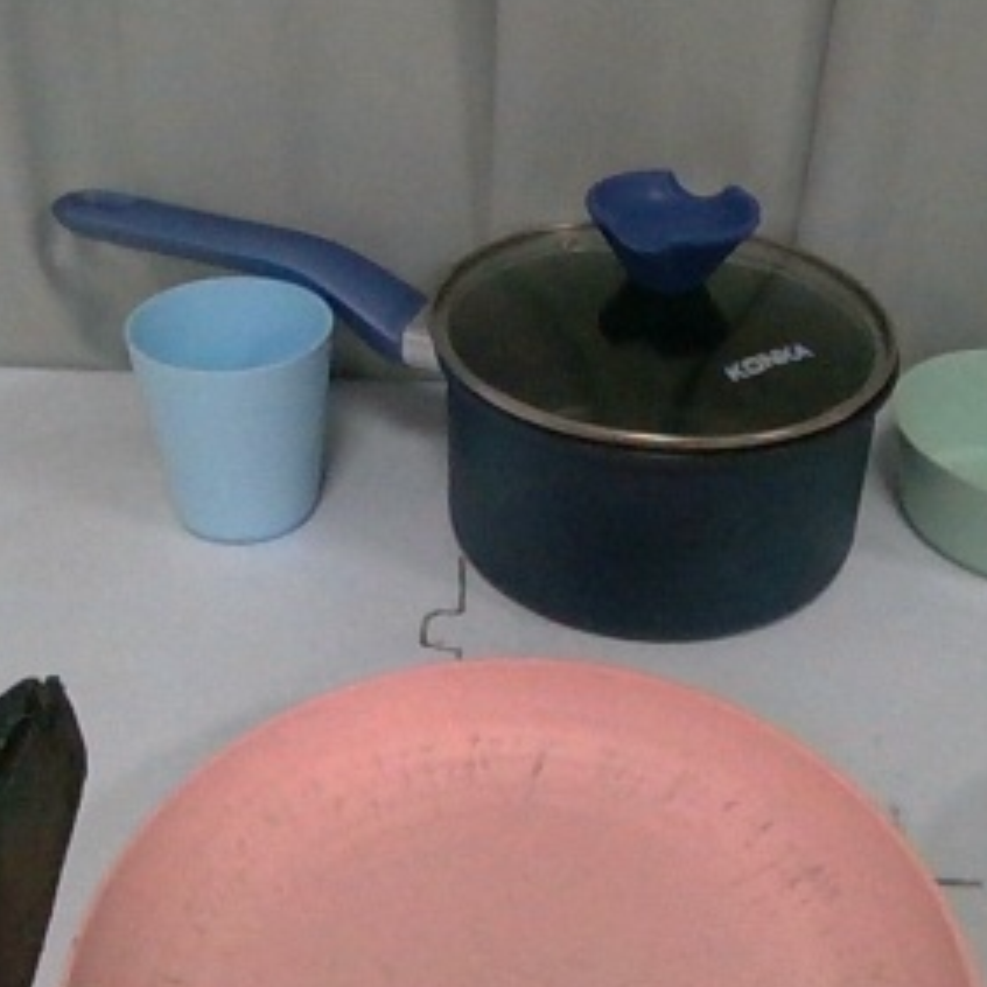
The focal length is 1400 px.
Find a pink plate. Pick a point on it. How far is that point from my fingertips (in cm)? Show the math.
Where the fingertips would meet: at (616, 693), depth ≈ 10.2 cm
Pink plate: at (498, 936), depth ≈ 38.6 cm
Ahead = object depth − fingertip depth = 38.6 − 10.2 = 28.4 cm
Right of the fingertips ≈ -0.7 cm
Down from the fingertips ≈ 12.7 cm
Total distance = √(ahead² + right² + down²) = √(28.4² + (-0.7)² + 12.7²) = 31.1 cm
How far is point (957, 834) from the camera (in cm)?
42.9
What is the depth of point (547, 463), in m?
0.470
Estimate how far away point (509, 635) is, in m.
0.506
